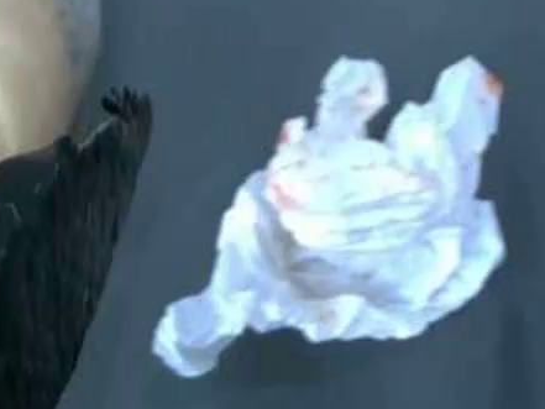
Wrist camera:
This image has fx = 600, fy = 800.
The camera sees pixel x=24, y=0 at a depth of 6.5 in.
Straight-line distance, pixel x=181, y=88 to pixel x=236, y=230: 1.9 in.
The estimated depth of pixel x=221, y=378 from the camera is 6.0 in.
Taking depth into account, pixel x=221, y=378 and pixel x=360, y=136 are 2.2 in apart.
